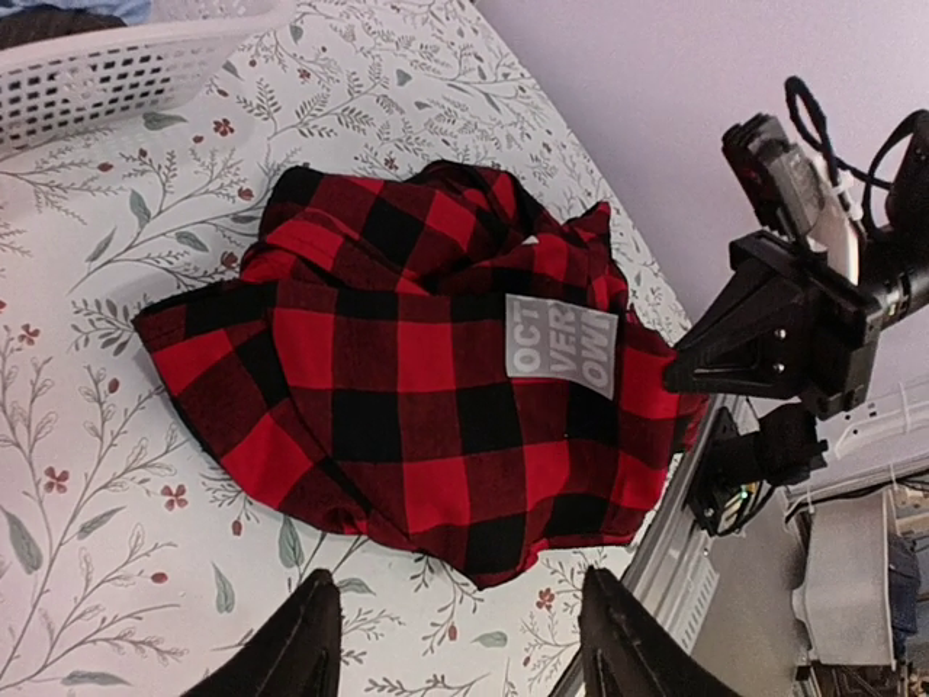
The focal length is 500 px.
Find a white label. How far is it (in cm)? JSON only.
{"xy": [565, 341], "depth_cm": 30.1}
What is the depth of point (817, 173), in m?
0.165
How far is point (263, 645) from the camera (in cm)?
6.3
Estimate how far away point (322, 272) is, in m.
0.243
